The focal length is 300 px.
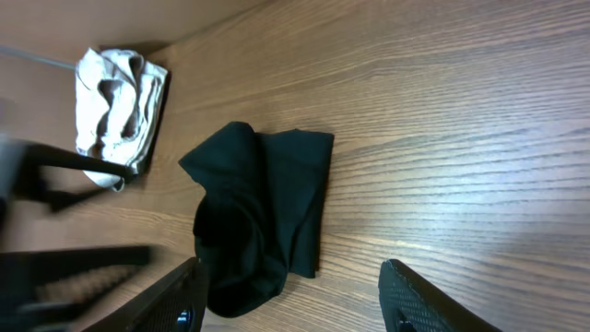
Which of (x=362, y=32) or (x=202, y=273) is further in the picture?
(x=362, y=32)

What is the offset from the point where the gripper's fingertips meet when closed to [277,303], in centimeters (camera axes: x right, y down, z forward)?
(-2.0, 16.3, 33.0)

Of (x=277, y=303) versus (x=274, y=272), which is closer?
(x=274, y=272)

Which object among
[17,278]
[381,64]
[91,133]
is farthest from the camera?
[91,133]

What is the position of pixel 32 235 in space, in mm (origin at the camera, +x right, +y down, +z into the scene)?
(-733, 200, 836)

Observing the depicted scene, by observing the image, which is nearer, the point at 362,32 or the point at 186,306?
the point at 186,306

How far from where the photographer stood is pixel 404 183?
0.344m

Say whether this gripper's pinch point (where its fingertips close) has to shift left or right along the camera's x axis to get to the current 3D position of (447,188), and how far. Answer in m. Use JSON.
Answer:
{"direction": "right", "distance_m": 0.166}

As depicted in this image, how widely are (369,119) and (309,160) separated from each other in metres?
0.094

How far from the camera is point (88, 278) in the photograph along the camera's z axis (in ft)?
0.573

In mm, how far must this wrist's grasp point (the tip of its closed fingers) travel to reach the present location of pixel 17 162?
228

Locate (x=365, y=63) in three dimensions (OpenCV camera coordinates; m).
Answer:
(0.096, -0.133, 0.391)

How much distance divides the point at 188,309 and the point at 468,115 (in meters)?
0.329

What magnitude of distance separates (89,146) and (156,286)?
0.726m

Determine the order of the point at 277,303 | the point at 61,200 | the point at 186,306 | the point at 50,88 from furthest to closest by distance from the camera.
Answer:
1. the point at 50,88
2. the point at 277,303
3. the point at 61,200
4. the point at 186,306

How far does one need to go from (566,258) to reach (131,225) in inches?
29.30

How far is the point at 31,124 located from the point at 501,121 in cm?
109.5

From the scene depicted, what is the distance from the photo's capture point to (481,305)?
0.944ft

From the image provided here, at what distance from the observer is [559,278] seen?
0.847 ft

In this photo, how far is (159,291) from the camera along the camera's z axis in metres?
0.068

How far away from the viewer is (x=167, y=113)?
65.2 centimetres

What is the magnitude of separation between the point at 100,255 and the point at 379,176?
0.291 m

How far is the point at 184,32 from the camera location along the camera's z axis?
62.6cm

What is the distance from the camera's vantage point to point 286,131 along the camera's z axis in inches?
17.86

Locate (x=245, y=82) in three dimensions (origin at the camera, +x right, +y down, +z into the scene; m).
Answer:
(-0.081, -0.143, 0.519)

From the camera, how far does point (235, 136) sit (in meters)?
0.394

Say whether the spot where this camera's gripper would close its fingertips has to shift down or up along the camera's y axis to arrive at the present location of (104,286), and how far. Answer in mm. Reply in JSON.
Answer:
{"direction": "down", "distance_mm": 39}
